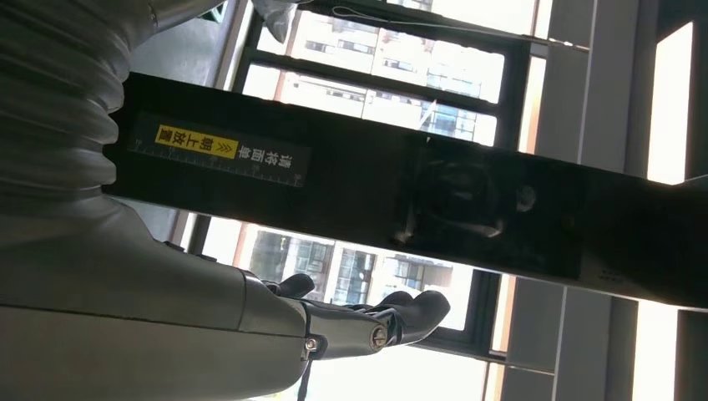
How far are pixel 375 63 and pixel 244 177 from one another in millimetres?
2821

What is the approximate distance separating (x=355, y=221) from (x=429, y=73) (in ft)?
9.48

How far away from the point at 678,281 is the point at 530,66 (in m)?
3.17

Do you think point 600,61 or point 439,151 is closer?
point 439,151

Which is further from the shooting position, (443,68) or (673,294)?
(443,68)

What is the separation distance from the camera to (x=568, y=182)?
438 millimetres

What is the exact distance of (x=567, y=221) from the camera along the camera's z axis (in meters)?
0.43

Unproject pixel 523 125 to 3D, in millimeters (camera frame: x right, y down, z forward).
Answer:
(1409, -655, 2979)

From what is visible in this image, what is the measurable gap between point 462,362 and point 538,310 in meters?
0.67

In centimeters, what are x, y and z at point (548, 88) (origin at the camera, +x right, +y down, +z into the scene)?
(160.0, -95.3, 292.6)

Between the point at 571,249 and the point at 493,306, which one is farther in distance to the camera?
the point at 493,306

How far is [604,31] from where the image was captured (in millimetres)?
3004

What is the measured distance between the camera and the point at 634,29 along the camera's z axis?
302.1 cm

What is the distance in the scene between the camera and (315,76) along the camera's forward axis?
2922 millimetres

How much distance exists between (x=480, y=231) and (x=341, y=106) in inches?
104.15

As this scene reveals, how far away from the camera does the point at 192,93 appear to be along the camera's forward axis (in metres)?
0.41

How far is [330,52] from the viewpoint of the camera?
2.94 metres

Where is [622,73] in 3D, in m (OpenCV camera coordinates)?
(2.216, -1.076, 2.933)

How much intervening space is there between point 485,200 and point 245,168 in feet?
0.93

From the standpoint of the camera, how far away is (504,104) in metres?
3.00

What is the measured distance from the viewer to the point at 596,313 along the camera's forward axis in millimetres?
2582
